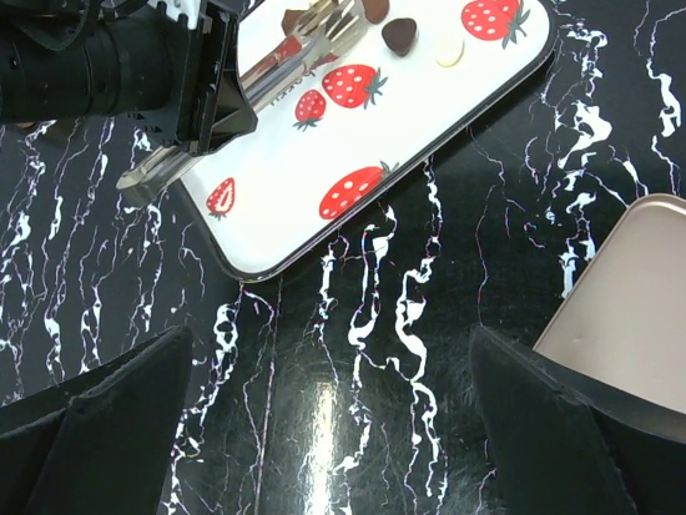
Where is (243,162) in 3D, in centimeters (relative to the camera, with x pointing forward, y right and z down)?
(48.2, -9.8, -9.3)

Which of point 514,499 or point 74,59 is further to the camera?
point 74,59

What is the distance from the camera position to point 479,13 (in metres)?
0.439

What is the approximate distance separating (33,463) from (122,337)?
0.446 meters

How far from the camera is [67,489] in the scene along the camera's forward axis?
79 mm

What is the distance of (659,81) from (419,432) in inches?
12.66

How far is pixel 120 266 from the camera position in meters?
0.504

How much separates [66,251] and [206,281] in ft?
0.638

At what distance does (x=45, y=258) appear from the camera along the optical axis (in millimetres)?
544

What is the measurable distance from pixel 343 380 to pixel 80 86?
0.894ft

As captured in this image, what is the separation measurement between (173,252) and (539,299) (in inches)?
13.38

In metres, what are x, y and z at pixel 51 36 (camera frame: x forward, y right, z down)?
(0.244, -0.146, -0.111)

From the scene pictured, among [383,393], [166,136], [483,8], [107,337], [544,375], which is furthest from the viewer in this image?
[107,337]

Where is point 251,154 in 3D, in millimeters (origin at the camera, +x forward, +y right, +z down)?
(481, -90, -101)

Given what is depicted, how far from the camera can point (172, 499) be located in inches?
16.27

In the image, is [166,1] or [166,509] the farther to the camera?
[166,509]

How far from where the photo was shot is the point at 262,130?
48.6 cm

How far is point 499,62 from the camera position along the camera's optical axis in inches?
16.48

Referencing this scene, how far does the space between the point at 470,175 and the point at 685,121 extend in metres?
0.155

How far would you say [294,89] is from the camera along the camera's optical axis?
19.17 inches

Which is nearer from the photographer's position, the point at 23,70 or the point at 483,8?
the point at 23,70

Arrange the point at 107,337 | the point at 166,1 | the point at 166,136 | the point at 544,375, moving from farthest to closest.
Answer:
1. the point at 107,337
2. the point at 166,136
3. the point at 166,1
4. the point at 544,375

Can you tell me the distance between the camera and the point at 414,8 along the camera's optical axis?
0.465 metres
